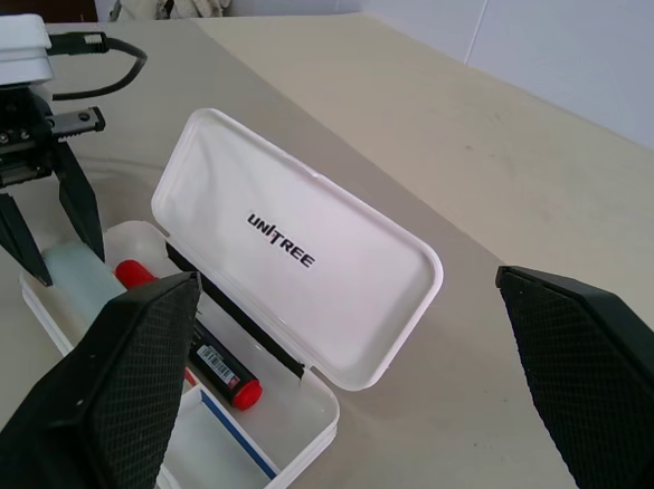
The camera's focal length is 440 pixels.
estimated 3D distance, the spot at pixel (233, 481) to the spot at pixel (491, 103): 60.5 centimeters.
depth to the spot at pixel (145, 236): 31.1 centimeters.
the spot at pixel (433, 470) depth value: 22.8 centimeters.
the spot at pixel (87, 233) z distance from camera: 25.6 centimeters.
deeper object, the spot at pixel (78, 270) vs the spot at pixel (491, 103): The spot at pixel (491, 103).
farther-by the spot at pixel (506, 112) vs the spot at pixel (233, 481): 41.6 centimeters.
